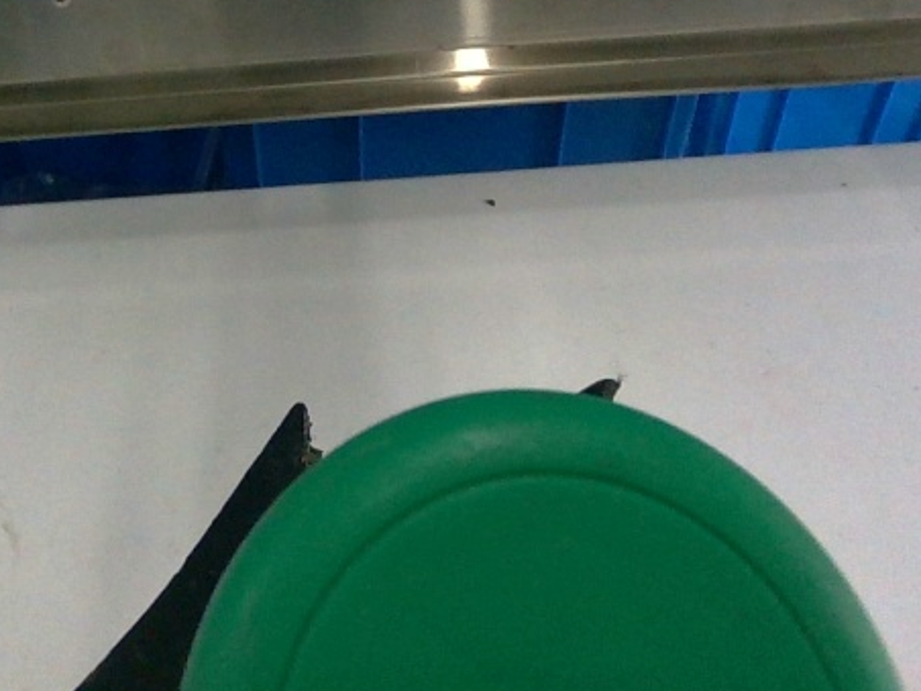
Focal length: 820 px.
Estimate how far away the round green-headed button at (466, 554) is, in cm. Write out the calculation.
Physical span ~ 5.6 cm
Endpoints: (237, 554), (828, 554)
Span in the image = 828 - 237 = 591 px
Distance from the camera = focal length * physical span / span in the image = 820 * 5.6 / 591 = 7.8 cm
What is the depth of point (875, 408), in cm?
36.3
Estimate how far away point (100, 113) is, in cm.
40.4
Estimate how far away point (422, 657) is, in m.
0.07
